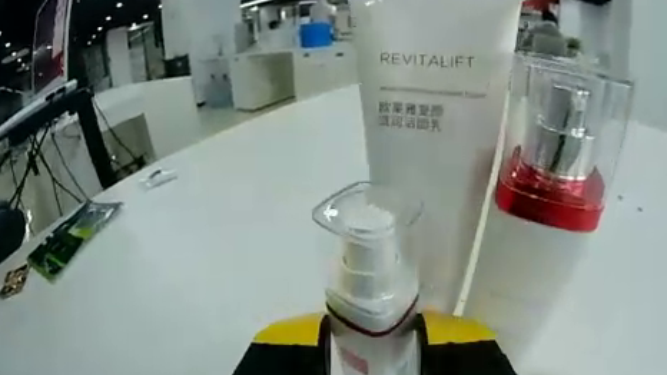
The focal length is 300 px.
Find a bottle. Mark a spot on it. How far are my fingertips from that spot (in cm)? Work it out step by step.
Where the fingertips would meet: pixel (397, 305), depth ≈ 12.8 cm
Bottle: pixel (374, 288), depth ≈ 9.0 cm
Forward = object depth - fingertip depth = 9.0 - 12.8 = -3.8 cm
Right of the fingertips ≈ -1.1 cm
Down from the fingertips ≈ -2.2 cm
Straight-line distance = √(forward² + right² + down²) = √((-3.8)² + (-1.1)² + (-2.2)²) = 4.5 cm
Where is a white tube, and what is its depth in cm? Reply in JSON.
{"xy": [434, 43], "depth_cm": 9.0}
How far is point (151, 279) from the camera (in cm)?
20.5
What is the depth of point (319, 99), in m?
0.735
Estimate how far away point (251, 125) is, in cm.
57.8
